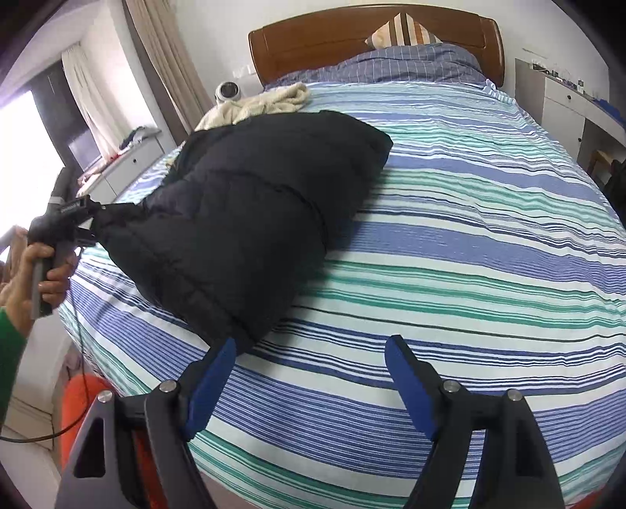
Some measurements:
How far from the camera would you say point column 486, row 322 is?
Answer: 0.164 metres.
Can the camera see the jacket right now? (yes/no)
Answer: Yes.
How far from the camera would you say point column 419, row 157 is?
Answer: 0.351 metres.
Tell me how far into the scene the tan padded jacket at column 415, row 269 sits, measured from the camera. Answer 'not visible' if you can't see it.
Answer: not visible
